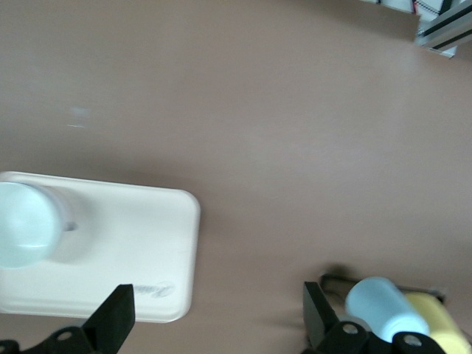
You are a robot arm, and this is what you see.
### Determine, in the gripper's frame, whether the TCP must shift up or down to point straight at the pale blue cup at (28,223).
Down.

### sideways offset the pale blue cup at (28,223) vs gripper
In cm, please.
30.7 cm to the left.

